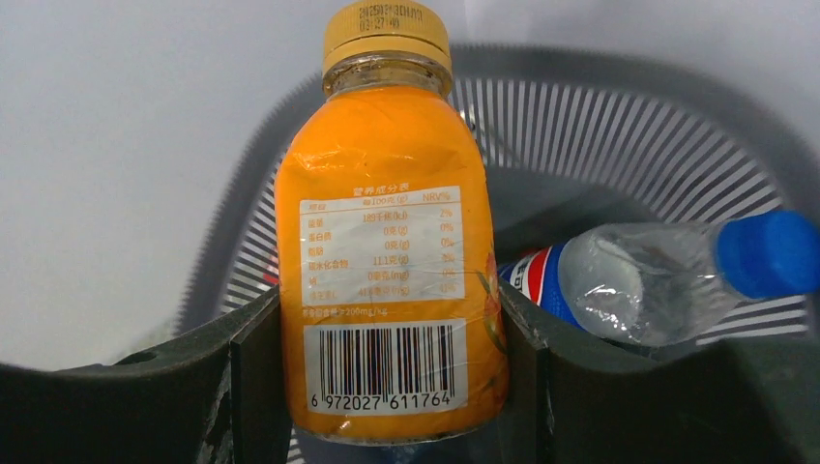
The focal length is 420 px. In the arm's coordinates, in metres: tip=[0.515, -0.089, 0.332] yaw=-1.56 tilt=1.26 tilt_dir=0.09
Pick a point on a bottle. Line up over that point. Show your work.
Bottle: pixel (394, 342)
Spot straight below the gripper: (401, 282)
Offset right in the image ≈ 0.011 m
Offset up in the image ≈ -0.026 m
Image right, in the arm's axes = (cos(yaw), sin(yaw)) = (cos(-1.56), sin(-1.56)) = (0.011, -1.000)
Image up, in the arm's axes = (-sin(yaw), cos(yaw)) = (1.000, 0.011)
Move = offset right · image right + offset up · image up = 0.011 · (0.011, -1.000) + (-0.026) · (1.000, 0.011) = (-0.026, -0.011) m
Target = tip + move = (0.515, -0.089) + (-0.026, -0.011) = (0.489, -0.100) m
Distance to move = √((-0.026)² + (-0.011)²) = 0.028 m
Lined up already (within 0.02 m)? 0.028 ≥ 0.02, so no
